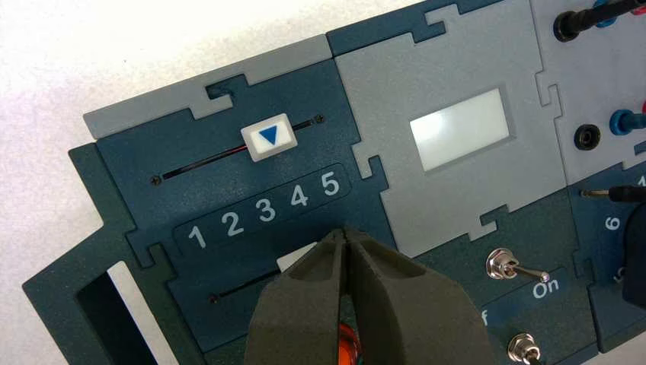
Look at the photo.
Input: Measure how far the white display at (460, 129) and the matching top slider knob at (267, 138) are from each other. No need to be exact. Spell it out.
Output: Nine centimetres.
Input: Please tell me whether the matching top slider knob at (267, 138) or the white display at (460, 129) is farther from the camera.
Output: The white display.
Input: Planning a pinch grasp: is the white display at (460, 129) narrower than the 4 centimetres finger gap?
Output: Yes.
